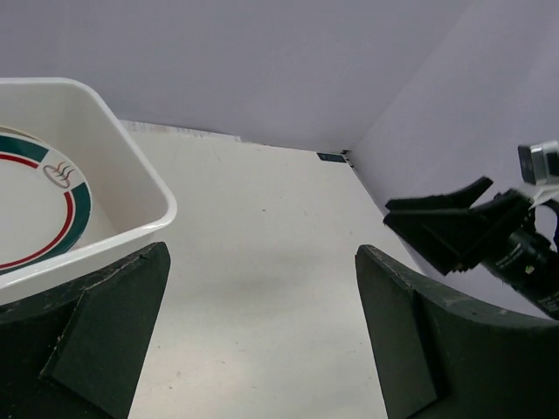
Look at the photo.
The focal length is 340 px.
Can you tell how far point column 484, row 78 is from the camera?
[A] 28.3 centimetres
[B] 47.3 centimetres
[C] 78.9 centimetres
[C]
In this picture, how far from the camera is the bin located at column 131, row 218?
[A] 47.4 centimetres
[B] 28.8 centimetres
[A]
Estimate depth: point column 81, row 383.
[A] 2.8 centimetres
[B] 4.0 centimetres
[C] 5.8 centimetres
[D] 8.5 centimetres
[D]
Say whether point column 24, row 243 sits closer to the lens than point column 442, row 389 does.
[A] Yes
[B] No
[B]
